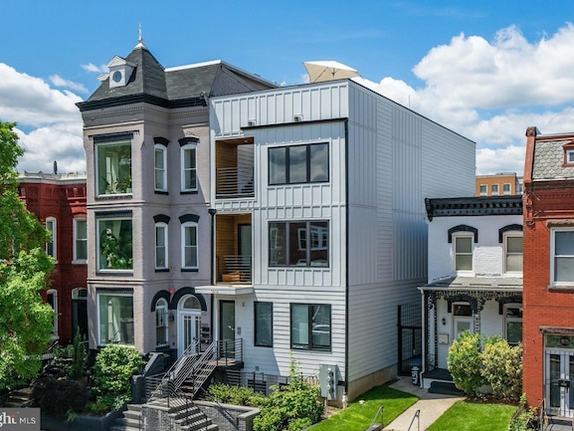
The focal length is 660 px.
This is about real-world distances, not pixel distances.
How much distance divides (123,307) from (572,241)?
1793cm

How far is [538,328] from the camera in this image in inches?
831

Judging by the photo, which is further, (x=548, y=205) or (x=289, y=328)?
(x=289, y=328)

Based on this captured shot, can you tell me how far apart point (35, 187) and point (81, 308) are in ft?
20.4

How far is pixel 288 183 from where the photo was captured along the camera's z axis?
25.5m

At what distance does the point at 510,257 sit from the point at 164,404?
1419 cm

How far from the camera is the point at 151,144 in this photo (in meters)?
28.0

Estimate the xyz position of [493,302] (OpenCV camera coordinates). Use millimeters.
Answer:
(7862, 3288, 25248)

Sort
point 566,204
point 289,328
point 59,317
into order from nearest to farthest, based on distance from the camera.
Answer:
1. point 566,204
2. point 289,328
3. point 59,317

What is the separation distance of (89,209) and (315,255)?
35.1ft

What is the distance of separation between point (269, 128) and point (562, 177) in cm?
1083

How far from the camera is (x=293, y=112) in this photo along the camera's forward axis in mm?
25734

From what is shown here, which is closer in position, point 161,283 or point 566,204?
point 566,204

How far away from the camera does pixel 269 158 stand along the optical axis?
25939 mm

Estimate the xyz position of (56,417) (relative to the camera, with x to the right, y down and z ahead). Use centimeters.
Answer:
(-887, 776, 2558)

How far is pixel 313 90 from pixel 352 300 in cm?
811

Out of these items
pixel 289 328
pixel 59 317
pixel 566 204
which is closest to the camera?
pixel 566 204

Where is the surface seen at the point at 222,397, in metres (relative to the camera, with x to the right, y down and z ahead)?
(-2.36, 6.65, 24.29)

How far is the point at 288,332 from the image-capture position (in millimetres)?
25344

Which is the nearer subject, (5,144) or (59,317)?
(5,144)

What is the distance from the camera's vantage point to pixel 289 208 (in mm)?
25500

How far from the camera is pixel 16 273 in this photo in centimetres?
2551

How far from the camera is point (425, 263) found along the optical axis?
1245 inches
